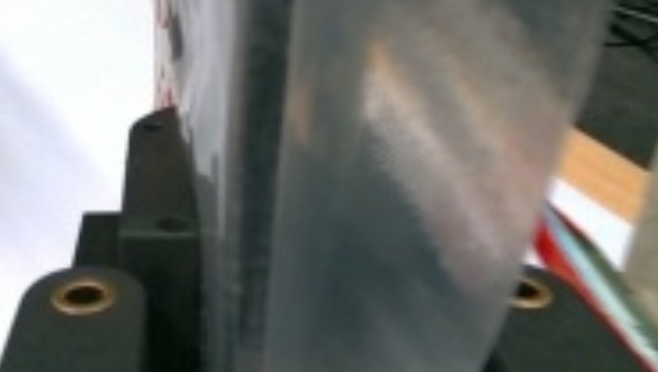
The 3D distance between the spot at (141, 44) and the spot at (291, 162) comes to 58.8 cm.
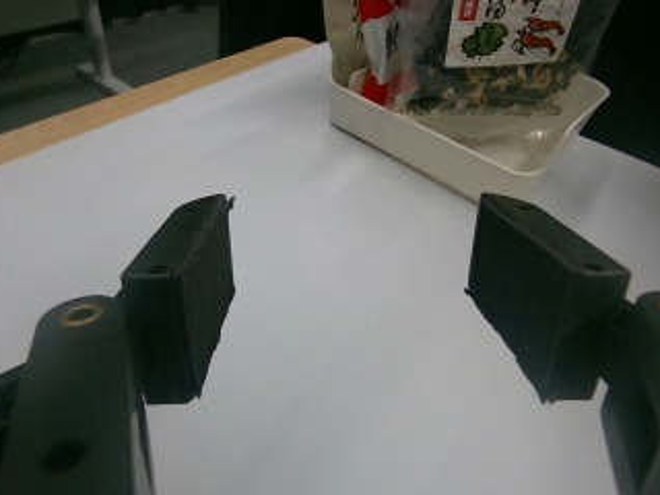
The 3D distance between the spot at (397, 339) and the spot at (174, 149) comes to 26.6 cm.
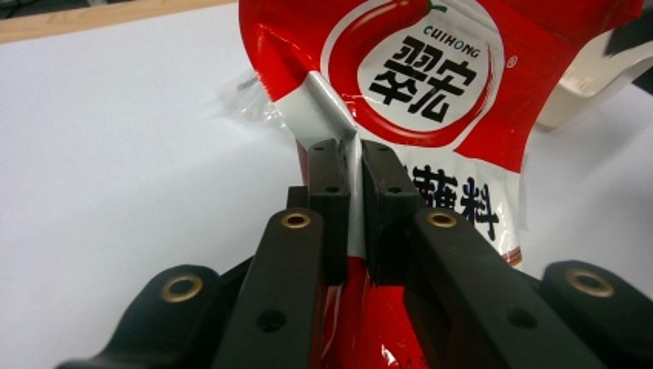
The 3D distance between the spot at (94, 212) and the spot at (331, 255) comes to 21.4 cm.
